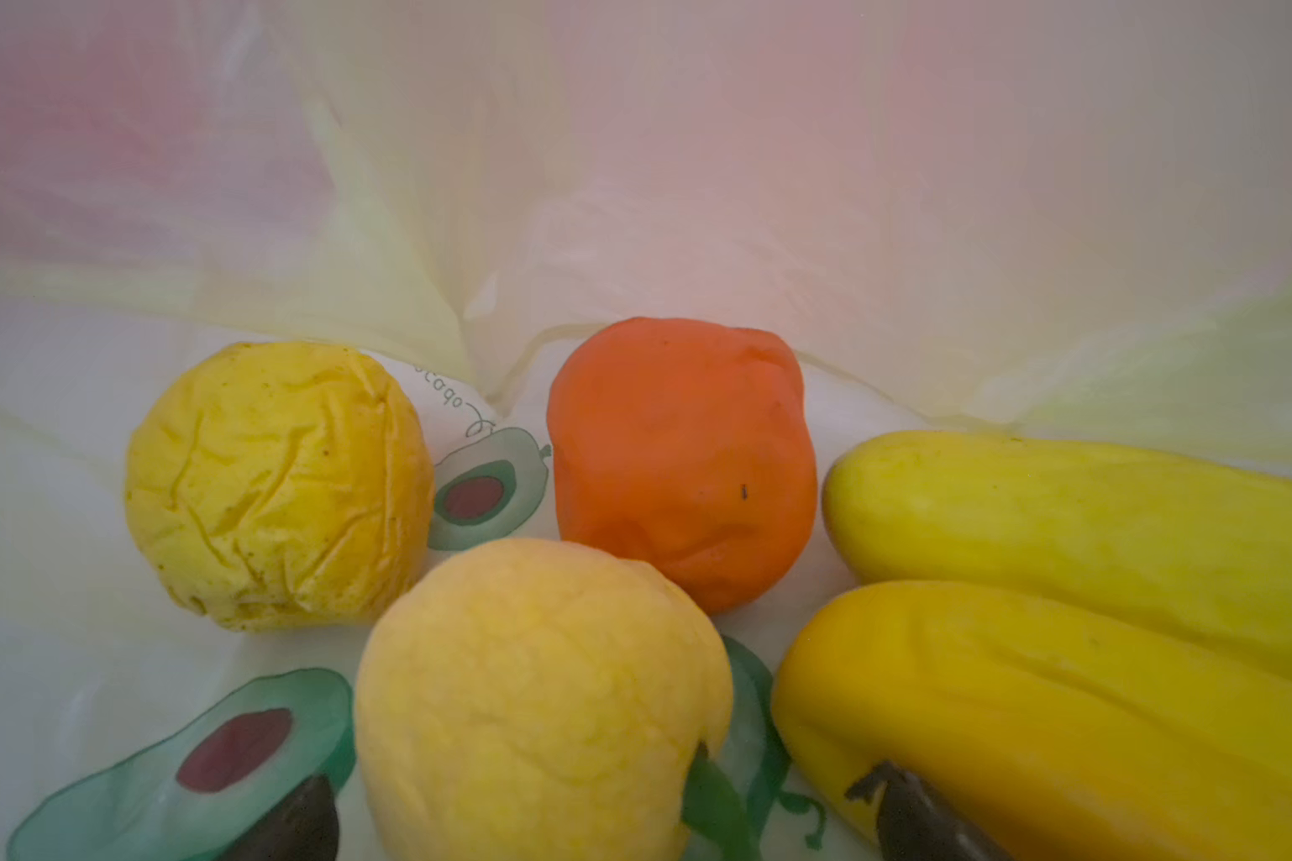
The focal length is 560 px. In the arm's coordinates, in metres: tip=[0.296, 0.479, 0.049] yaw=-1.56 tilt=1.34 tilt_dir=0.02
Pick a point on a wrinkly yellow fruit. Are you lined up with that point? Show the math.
Wrinkly yellow fruit: pixel (1182, 789)
Spot straight below the gripper: (598, 802)
Offset right in the picture ~ 0.085 m
Offset up in the picture ~ -0.005 m, after correcting for the viewing angle (in raw pixels, the point is above the landing spot)
Picture right, in the arm's axes = (cos(yaw), sin(yaw)) = (cos(-1.56), sin(-1.56)) = (0.011, -1.000)
Picture up, in the arm's axes = (-sin(yaw), cos(yaw)) = (1.000, 0.011)
Move = offset right * picture right + offset up * picture up = 0.085 * (0.011, -1.000) + (-0.005) * (1.000, 0.011) = (-0.004, -0.085) m
Target = tip + move = (0.296, 0.479) + (-0.004, -0.085) = (0.292, 0.394) m
Length of the move = sqrt((-0.004)**2 + (-0.085)**2) = 0.085 m
Lined up (within 0.02 m)? 0.085 >= 0.02, so no
